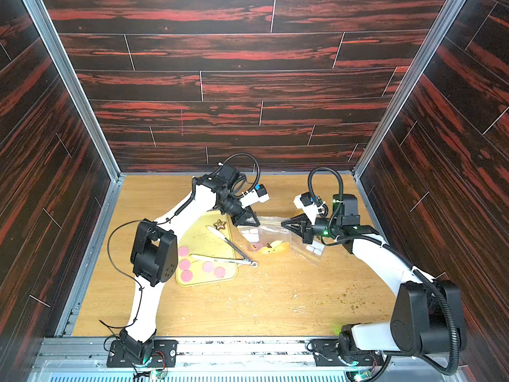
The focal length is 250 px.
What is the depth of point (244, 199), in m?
0.787
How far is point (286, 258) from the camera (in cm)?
94.1
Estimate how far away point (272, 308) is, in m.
0.839
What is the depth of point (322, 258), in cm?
94.2
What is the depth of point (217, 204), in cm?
69.5
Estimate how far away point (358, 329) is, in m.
0.635
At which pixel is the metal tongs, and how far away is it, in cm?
(243, 260), 91.0 cm
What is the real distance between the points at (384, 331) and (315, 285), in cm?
35.4
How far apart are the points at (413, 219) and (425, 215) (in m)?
0.058
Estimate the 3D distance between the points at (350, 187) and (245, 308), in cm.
74.5
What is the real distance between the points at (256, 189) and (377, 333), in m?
0.461
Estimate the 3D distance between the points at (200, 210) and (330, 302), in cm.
56.8
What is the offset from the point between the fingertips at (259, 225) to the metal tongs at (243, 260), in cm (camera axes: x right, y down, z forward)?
-4.7, 13.1, 6.3
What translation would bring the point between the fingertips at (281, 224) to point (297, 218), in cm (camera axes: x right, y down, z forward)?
3.9, -2.1, -4.2
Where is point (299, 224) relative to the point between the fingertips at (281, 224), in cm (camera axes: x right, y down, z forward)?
4.0, -0.6, -5.6
